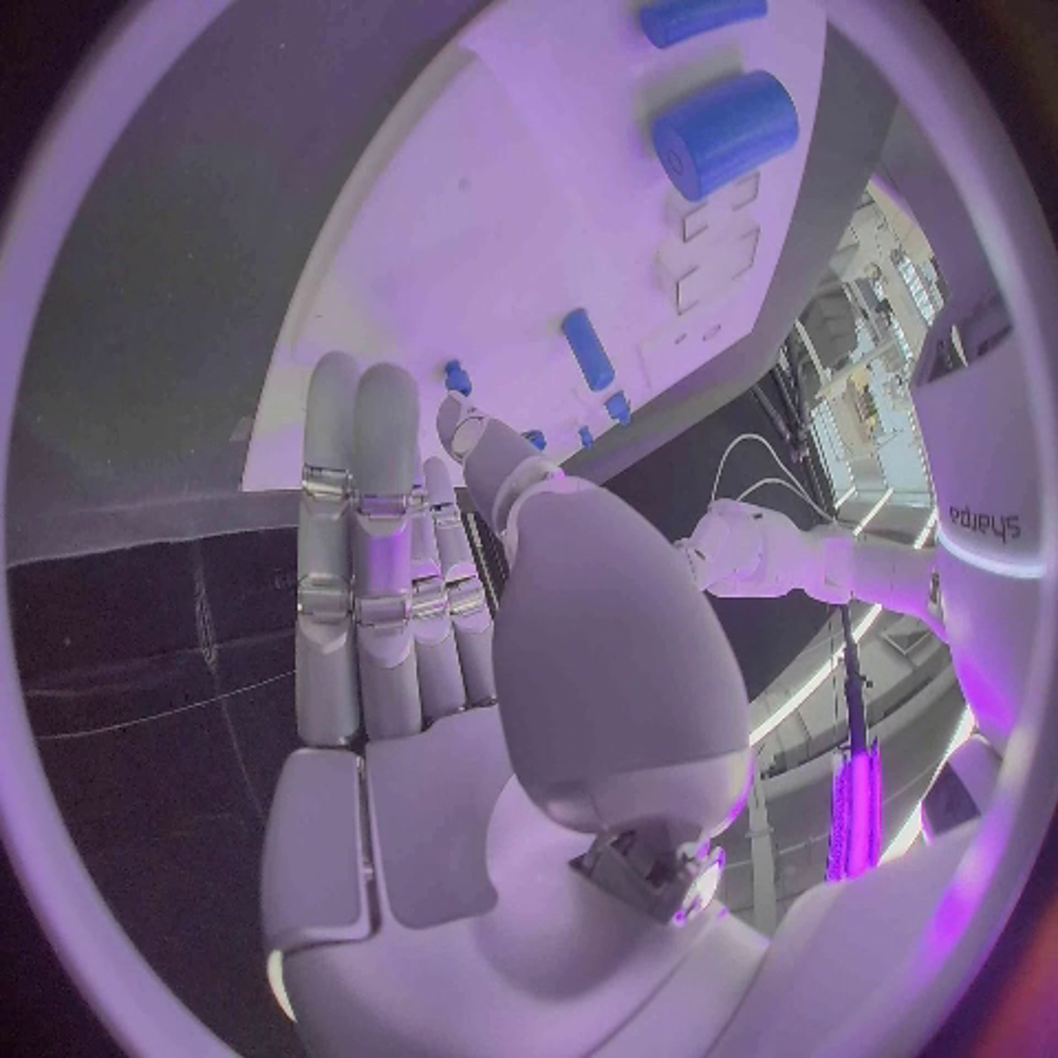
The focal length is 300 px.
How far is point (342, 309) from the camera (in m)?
0.100
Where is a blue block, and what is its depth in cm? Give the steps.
Position in the image: (596, 369)
Opposite edges: (569, 313), (605, 386)
Span in pixels = √((605 − 569)² + (386 − 313)²) = 81 px
Actual span ≈ 4.4 cm
Distance = focal length × actual span ÷ span in pixels = 300 × 4.4 ÷ 81 = 16.3 cm
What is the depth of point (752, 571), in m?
0.318
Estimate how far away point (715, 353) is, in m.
0.304
